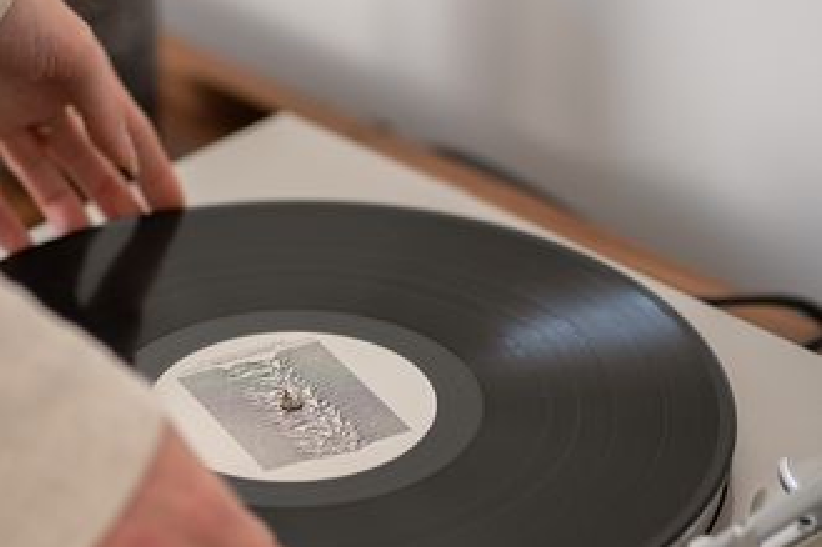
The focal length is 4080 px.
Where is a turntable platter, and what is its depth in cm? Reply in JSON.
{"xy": [411, 398], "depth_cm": 161.9}
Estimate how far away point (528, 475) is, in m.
1.557
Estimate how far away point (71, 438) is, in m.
1.408
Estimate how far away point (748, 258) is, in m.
1.986
